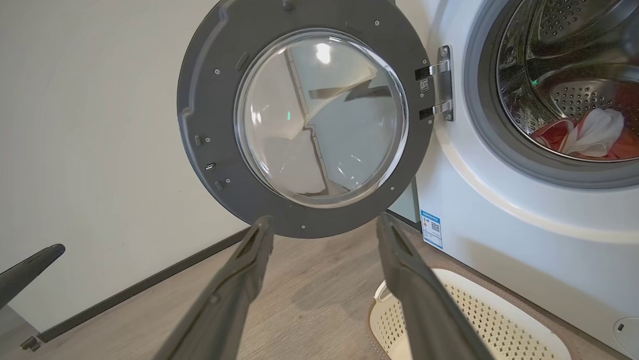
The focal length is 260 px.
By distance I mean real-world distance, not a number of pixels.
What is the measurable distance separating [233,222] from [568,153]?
1.138m

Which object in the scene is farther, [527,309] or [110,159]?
[110,159]

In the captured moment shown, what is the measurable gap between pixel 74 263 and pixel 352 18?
46.38 inches

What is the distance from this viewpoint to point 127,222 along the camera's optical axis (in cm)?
92.9

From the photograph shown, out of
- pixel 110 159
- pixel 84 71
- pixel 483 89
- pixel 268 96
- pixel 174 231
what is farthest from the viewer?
pixel 174 231

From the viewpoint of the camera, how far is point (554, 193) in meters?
0.403

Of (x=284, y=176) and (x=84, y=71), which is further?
(x=84, y=71)

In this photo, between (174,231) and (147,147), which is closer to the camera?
(147,147)

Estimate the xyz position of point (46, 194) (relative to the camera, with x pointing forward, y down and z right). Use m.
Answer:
(0.787, 0.048, -0.892)

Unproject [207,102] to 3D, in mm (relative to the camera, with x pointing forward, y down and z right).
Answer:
(383, -117, -170)

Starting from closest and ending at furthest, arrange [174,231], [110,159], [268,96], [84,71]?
[268,96] → [84,71] → [110,159] → [174,231]

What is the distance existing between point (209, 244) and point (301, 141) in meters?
0.869

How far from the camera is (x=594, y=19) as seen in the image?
0.493 m

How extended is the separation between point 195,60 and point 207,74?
2.4 centimetres

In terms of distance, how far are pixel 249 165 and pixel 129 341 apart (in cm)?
79.5

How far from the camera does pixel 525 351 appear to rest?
41.3cm

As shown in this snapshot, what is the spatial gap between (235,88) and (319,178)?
8.42 inches

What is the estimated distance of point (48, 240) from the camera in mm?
810

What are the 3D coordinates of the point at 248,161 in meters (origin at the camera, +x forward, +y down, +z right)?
(0.430, -0.031, -0.120)

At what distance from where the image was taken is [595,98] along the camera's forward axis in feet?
1.759

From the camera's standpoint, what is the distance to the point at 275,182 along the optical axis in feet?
1.498

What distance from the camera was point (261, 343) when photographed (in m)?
0.646

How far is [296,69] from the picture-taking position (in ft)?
1.285
